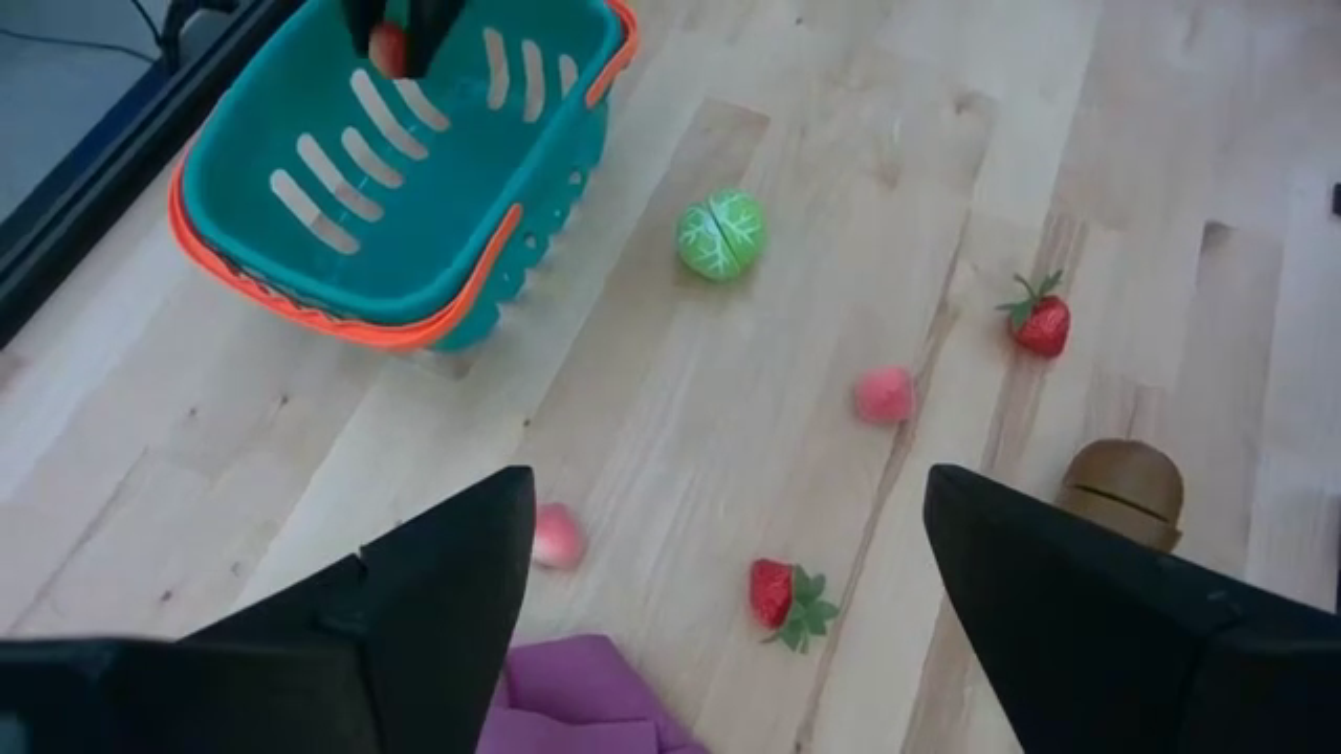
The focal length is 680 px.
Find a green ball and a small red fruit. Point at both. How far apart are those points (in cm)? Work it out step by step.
Green ball: at (723, 231), depth ≈ 37.5 cm
Small red fruit: at (1040, 315), depth ≈ 37.3 cm
Offset in the image plane ≈ 18.1 cm
Depth offset = 37.5 − 37.3 = 0.2 cm
Straight-line distance = √(offset in the image plane² + depth offset²) = √(18.1² + 0.2²) = 18.1 cm
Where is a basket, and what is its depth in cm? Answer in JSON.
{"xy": [374, 191], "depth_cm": 42.5}
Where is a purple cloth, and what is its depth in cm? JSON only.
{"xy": [575, 704], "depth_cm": 30.6}
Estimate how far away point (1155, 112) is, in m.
0.457
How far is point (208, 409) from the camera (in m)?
0.376
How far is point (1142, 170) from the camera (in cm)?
43.9
